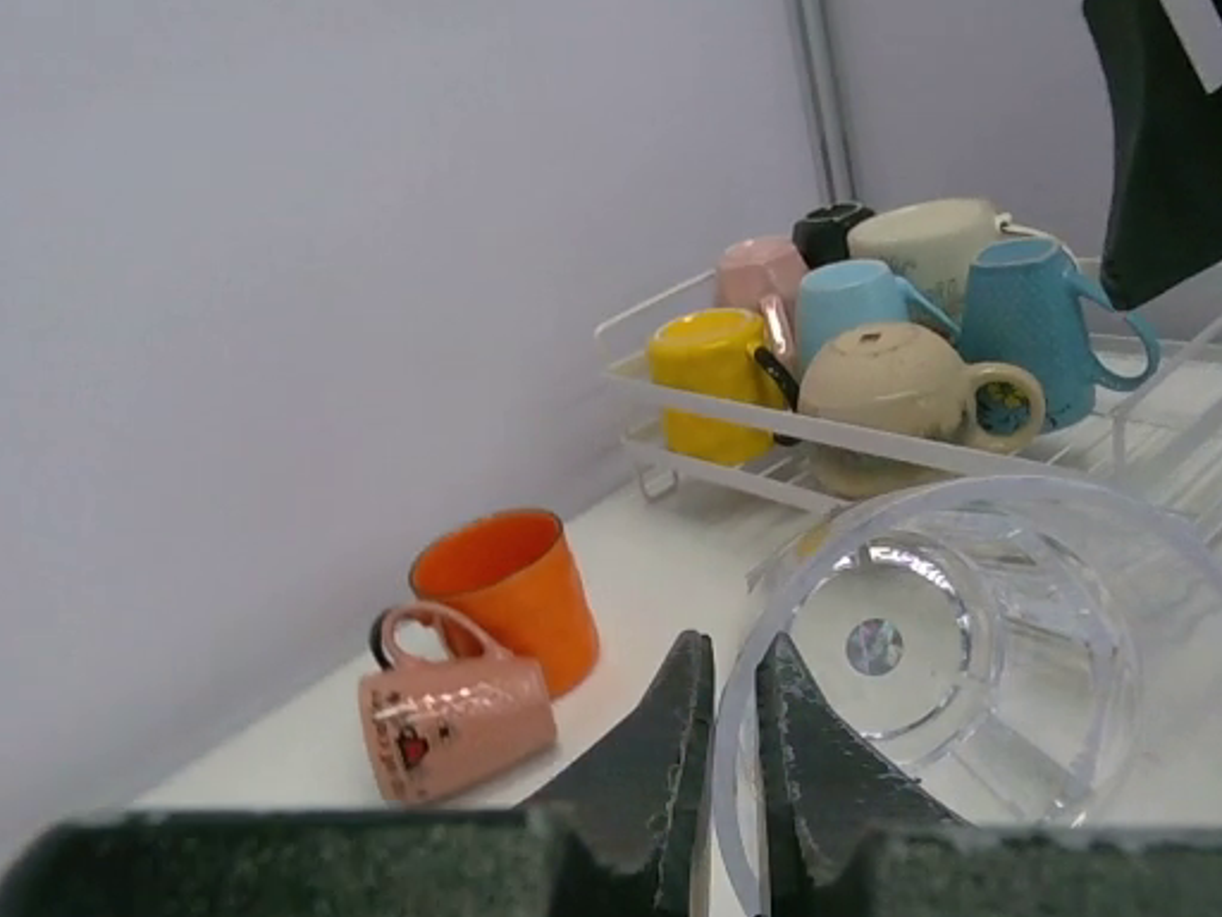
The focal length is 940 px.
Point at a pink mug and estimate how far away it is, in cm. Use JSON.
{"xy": [445, 722], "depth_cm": 45.1}
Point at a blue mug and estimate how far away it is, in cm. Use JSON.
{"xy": [1022, 318], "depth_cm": 54.5}
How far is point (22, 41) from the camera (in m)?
0.463
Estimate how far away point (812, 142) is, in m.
0.871
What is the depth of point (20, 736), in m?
0.518
